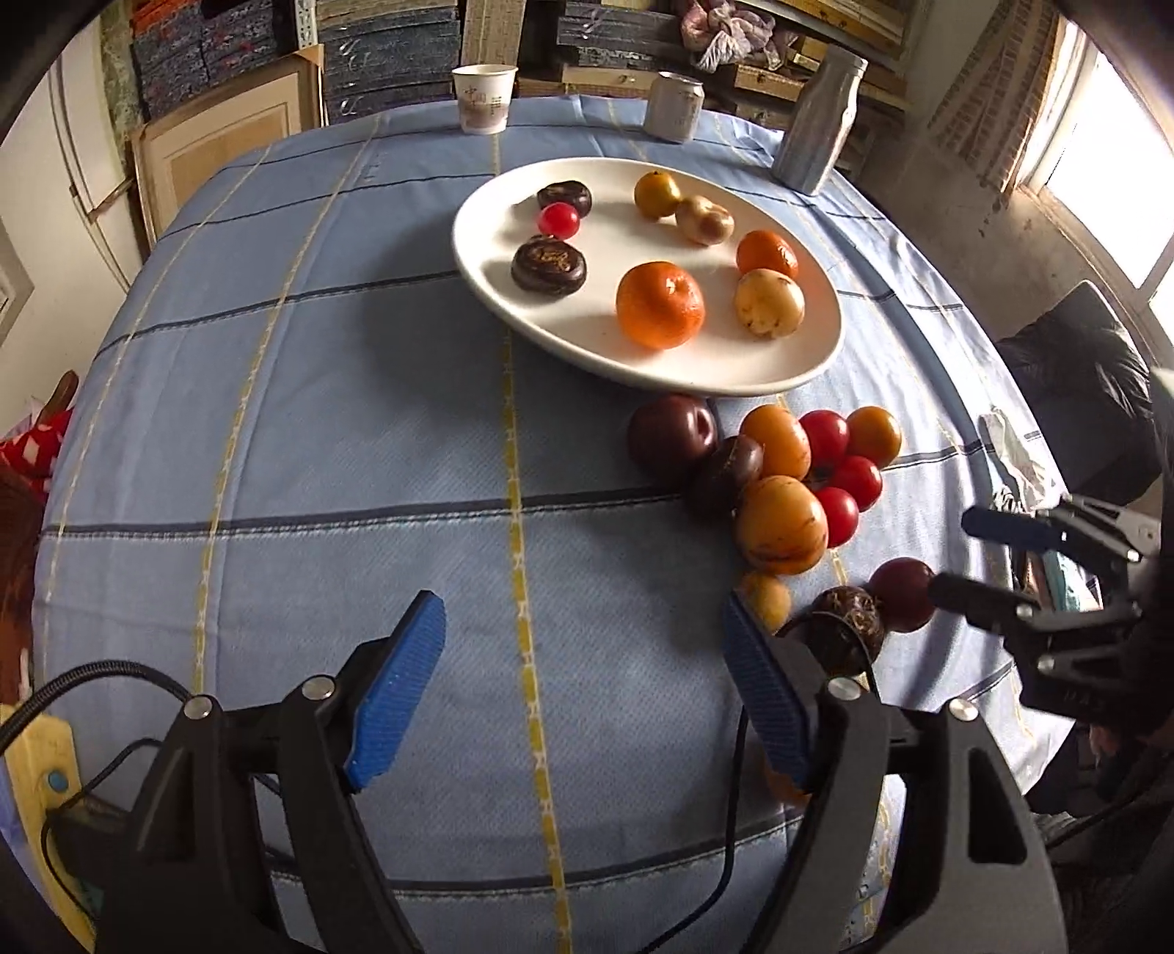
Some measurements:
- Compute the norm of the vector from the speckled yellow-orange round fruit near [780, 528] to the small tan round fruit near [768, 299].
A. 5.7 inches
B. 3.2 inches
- A. 5.7 inches
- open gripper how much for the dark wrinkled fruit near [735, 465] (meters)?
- 0.019 meters
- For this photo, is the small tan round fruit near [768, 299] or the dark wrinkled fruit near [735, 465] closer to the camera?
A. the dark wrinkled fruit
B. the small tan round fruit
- A. the dark wrinkled fruit
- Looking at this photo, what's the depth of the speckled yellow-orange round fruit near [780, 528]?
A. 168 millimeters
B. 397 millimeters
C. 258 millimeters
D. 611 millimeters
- A. 168 millimeters
